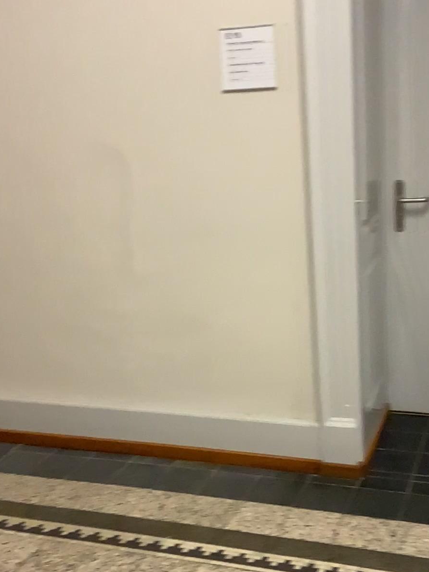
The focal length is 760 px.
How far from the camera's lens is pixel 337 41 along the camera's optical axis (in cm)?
269

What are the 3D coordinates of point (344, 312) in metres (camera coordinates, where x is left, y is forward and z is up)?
(-0.53, 3.10, -0.11)

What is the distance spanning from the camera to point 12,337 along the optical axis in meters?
3.58

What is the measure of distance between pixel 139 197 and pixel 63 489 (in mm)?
1232

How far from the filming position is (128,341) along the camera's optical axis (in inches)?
131

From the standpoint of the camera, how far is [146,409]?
133 inches

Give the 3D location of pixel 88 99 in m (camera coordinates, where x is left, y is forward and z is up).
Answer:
(0.50, 3.11, 0.74)

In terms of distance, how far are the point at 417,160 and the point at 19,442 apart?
2206 millimetres

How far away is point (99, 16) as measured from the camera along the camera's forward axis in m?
3.01

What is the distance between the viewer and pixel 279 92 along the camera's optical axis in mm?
2798

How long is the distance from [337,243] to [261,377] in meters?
0.63

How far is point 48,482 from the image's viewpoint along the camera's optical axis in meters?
3.22

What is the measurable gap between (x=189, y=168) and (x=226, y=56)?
1.45 ft

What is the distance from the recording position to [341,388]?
10.2 ft

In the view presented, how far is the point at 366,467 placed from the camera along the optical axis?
3.10 meters

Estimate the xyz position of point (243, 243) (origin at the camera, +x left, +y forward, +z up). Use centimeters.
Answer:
(-12, 301, 17)
